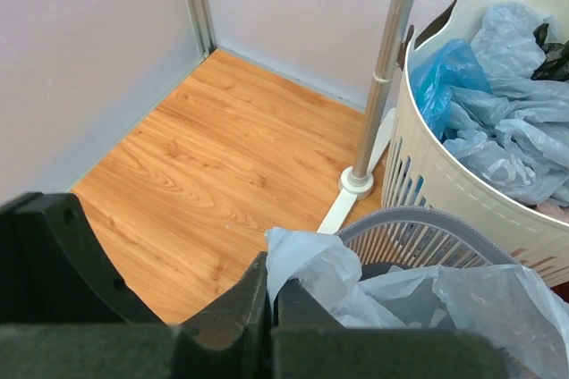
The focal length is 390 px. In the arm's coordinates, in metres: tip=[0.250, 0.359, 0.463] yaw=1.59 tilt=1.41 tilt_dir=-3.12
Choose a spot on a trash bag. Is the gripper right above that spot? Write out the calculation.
Trash bag: pixel (399, 304)
Going straight down, the gripper lands at: (273, 262)
Gap right in the image ≈ 0.092 m
Gap up in the image ≈ 0.036 m (measured parallel to the ground, though from here the point appears below the landing spot)
Image right, in the arm's axes = (cos(yaw), sin(yaw)) = (cos(1.59), sin(1.59)) = (-0.019, 1.000)
Image up, in the arm's axes = (-sin(yaw), cos(yaw)) = (-1.000, -0.019)
Move = gap right × image right + gap up × image up = 0.092 × (-0.019, 1.000) + 0.036 × (-1.000, -0.019) = (-0.038, 0.091) m
Target = tip + move = (0.250, 0.359) + (-0.038, 0.091) = (0.212, 0.450) m
Length of the move = √((-0.038)² + 0.091²) = 0.099 m
Lined up (within 0.02 m)? 0.099 ≥ 0.02, so no
